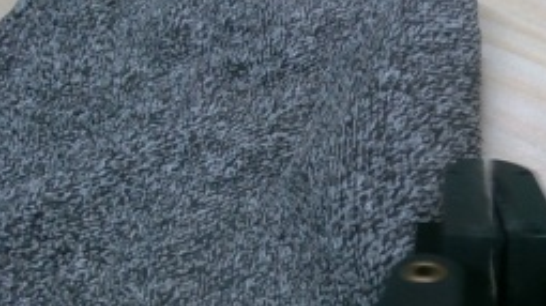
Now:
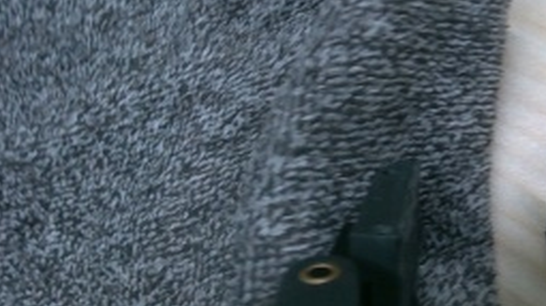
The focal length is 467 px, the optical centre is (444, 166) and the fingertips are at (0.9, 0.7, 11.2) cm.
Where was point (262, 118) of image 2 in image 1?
[258, 161]
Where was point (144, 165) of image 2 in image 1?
[159, 202]
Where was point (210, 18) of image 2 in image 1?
[216, 77]
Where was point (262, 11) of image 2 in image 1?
[260, 71]
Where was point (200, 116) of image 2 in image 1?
[206, 160]
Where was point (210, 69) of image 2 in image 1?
[216, 121]
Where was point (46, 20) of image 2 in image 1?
[81, 83]
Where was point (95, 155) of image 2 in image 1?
[118, 194]
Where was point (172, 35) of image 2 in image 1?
[184, 92]
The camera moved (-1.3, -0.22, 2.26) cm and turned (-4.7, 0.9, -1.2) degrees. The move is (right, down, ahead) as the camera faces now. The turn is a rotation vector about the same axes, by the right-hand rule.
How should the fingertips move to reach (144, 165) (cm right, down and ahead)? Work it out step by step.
In image 1: (159, 202)
Lens distortion: small
With the camera's turn undone = (159, 202) rotated by (4.7, -0.9, 1.2) degrees = (149, 158)
Shift in y = 158 - 165 = -7 px, too small to triangulate
Depth by eye ≈ 11.3 cm
Right of the camera = (x - centre x) · depth / focal length = (144 - 444) · 11.3 / 467 = -7.3 cm
Down from the camera = (y - centre y) · depth / focal length = (165 - 166) · 11.3 / 467 = 0.0 cm
From the fingertips = (right, down, depth) - fingertips = (-7.3, 0.0, 11.3) - (0.9, 0.7, 11.2) = (-8.2, -0.7, 0.1) cm
Between the fingers? no
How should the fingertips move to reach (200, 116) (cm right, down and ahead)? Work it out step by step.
In image 1: (206, 160)
Lens distortion: small
With the camera's turn undone = (206, 160) rotated by (4.7, -0.9, 1.2) degrees = (196, 116)
Shift in x = 196 - 200 = -4 px, too small to triangulate
Depth by eye ≈ 11.4 cm
Right of the camera = (x - centre x) · depth / focal length = (200 - 444) · 11.4 / 467 = -6.0 cm
Down from the camera = (y - centre y) · depth / focal length = (116 - 166) · 11.4 / 467 = -1.2 cm
From the fingertips = (right, down, depth) - fingertips = (-6.0, -1.2, 11.4) - (0.9, 0.7, 11.2) = (-6.9, -1.9, 0.2) cm
Between the fingers? no
